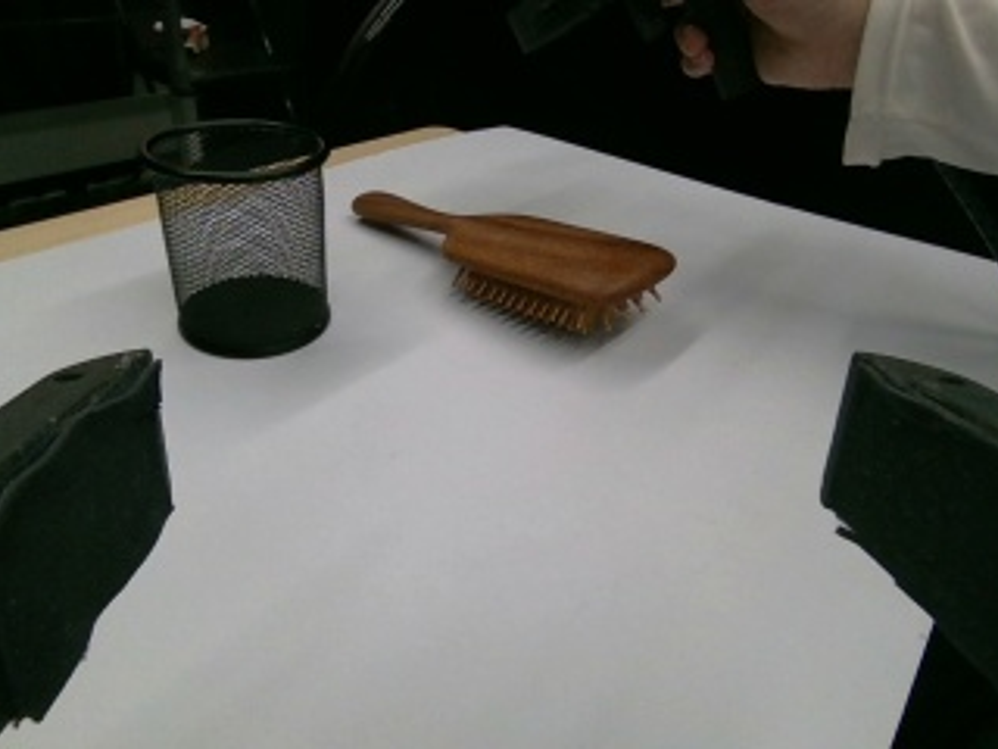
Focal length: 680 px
Estimate how far from the lens the brush handle @ <385, 210> is. (Unit: millimetres) 476
Edge to edge, how wide is the cup, in millimetres? 74
What is the true length of the cup, not its size in pixels, in millimetres? 127
Give me the range from the camera to the cup. (Unit: millimetres) 300
what's the real distance the wooden hairbrush @ <556, 273> to the brush handle @ <385, 210>
(Unit: millimetres) 162
